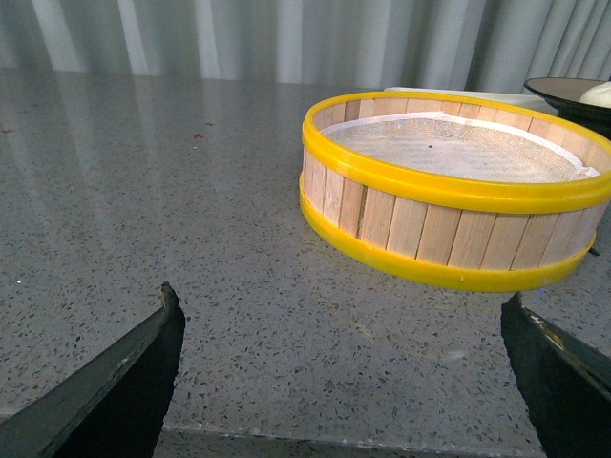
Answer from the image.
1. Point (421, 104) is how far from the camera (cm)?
I'd say 37.5 centimeters.
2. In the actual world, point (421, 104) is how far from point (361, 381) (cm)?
About 29.8 centimeters apart.
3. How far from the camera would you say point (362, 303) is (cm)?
The depth is 21.0 centimeters.
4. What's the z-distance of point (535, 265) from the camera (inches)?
The depth is 8.5 inches.
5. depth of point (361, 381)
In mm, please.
167 millimeters, roughly.
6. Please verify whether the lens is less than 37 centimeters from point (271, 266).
yes
